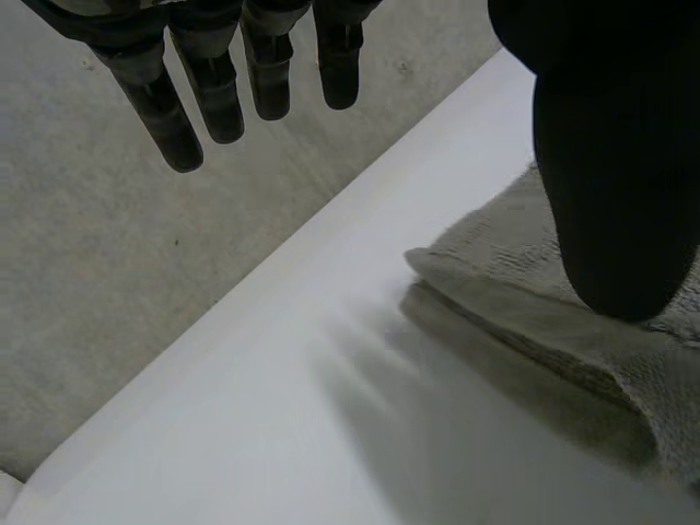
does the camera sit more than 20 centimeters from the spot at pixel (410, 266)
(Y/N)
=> Y
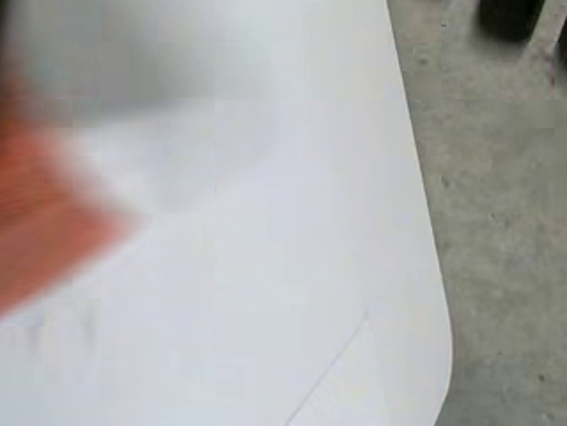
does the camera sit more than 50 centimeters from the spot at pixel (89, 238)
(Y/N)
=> N
